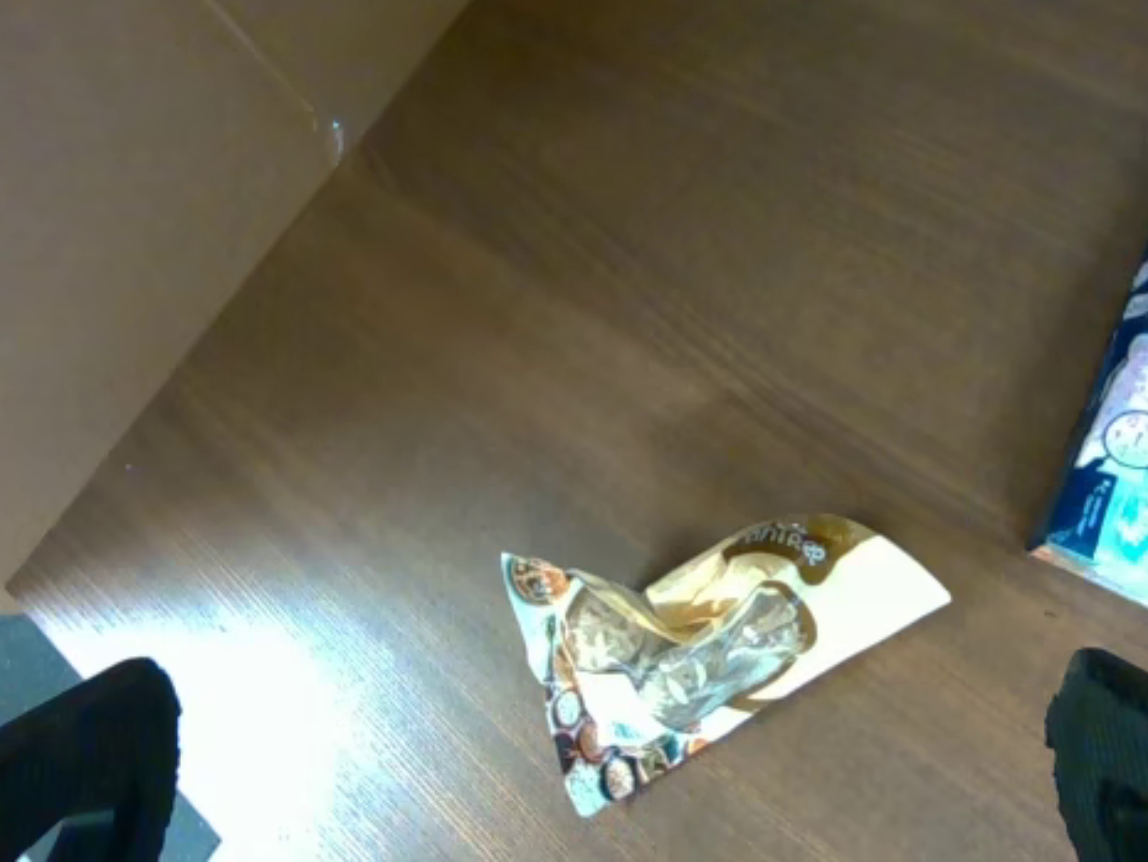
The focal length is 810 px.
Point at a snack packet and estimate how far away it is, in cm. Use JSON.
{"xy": [662, 663], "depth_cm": 39.2}
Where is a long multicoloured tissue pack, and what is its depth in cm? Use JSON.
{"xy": [1146, 527], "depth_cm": 35.1}
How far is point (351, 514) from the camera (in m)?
0.51
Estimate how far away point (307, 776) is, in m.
0.46
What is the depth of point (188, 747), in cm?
48.5
